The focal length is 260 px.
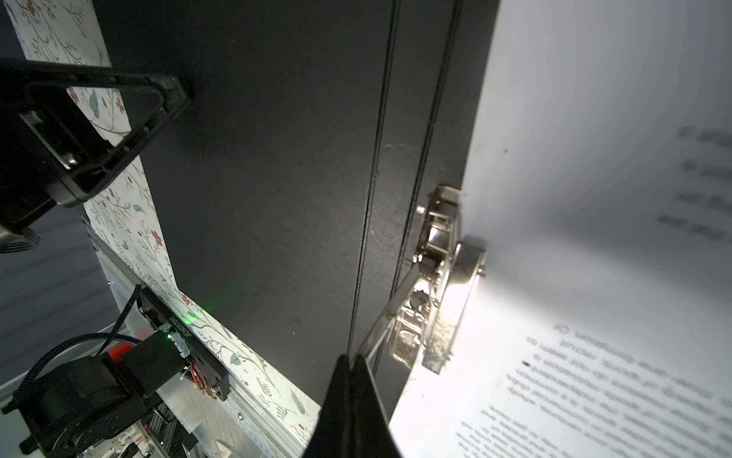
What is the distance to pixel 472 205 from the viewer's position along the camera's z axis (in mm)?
94

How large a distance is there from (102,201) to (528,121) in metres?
0.49

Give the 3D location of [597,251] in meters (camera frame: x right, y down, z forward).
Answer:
(0.076, 0.008, 0.080)

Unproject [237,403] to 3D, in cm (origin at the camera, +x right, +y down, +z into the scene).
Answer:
(-15.7, 22.8, 34.7)

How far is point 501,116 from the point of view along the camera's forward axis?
8.0 centimetres

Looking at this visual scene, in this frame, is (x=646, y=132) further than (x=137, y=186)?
No

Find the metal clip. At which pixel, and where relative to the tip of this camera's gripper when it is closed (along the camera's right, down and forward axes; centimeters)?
(435,285), offset (3.6, -2.6, 1.6)

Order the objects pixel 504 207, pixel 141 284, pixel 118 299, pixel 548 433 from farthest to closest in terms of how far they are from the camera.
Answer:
pixel 118 299 > pixel 141 284 > pixel 548 433 > pixel 504 207

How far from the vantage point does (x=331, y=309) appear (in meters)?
0.16

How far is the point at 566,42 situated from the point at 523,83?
0.038ft

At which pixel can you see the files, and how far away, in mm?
(594, 198), 76 mm

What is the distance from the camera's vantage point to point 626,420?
9.2cm

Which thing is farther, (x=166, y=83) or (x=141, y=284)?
(x=141, y=284)

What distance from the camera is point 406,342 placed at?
13.7 cm

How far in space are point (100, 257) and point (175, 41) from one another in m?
0.53

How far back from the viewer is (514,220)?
89 mm

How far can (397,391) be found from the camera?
15.7 cm

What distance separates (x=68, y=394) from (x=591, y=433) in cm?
43.3

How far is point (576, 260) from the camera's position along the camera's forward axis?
83 mm
